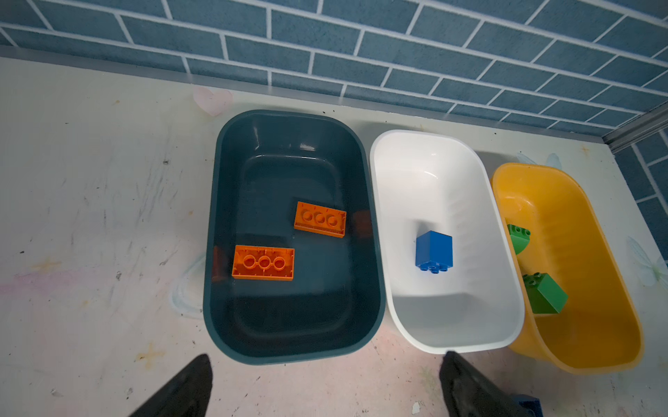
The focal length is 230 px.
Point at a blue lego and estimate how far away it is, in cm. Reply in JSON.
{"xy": [432, 244], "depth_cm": 29.4}
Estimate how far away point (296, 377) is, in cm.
24.7
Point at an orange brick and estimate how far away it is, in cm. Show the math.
Position in the image: (261, 262)
Edge pixels: (233, 261), (293, 265)
Apparent size = sqrt((293 - 233)^2 + (265 - 261)^2) = 60 px
Real size: about 6.5 cm
Distance from the camera = focal length * real size / apparent size = 230 * 6.5 / 60 = 24.9 cm
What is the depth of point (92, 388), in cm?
21.0
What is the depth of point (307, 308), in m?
0.268
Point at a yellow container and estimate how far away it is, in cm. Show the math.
Position in the image: (590, 337)
Edge pixels: (557, 169), (579, 373)
Apparent size = sqrt((579 - 557)^2 + (373 - 169)^2) = 205 px
Real size: about 25.1 cm
Distance from the camera = focal length * real size / apparent size = 230 * 25.1 / 205 = 28.2 cm
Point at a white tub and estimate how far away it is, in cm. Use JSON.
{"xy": [458, 309], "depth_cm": 30.6}
